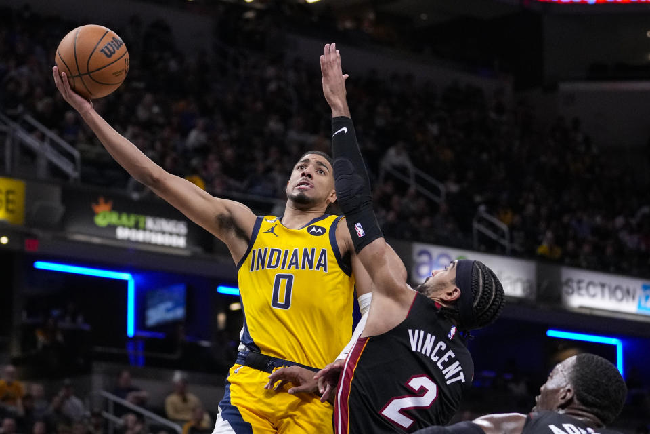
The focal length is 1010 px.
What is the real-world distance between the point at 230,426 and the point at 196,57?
19672 mm

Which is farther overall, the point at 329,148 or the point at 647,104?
the point at 647,104

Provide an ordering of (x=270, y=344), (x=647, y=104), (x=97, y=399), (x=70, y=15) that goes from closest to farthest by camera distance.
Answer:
(x=270, y=344) < (x=97, y=399) < (x=70, y=15) < (x=647, y=104)

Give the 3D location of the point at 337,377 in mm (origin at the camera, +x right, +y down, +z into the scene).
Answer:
(54, 696, 4402)

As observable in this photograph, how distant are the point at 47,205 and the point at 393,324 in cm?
1237

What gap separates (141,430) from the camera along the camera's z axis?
14211 millimetres

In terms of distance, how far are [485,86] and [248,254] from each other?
88.5 feet

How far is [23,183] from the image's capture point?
15359 mm

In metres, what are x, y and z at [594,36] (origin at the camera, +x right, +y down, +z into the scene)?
(8.85, -5.89, 33.22)

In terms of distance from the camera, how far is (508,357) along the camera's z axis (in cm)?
2634

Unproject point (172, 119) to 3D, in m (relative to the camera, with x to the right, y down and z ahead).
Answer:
(-2.96, -1.90, 19.64)

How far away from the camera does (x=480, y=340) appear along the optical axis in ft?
87.4

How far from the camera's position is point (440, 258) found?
19859mm

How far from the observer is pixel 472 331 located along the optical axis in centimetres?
2291

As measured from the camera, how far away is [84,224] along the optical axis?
1614cm

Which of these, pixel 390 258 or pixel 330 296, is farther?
pixel 330 296

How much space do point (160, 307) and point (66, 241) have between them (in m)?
6.04

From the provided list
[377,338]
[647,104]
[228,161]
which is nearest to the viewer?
[377,338]

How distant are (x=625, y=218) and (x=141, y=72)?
12.7 m

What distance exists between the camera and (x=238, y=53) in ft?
82.7

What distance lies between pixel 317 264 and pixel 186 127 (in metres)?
15.5

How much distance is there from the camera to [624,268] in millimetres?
22828

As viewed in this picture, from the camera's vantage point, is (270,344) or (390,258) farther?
(270,344)
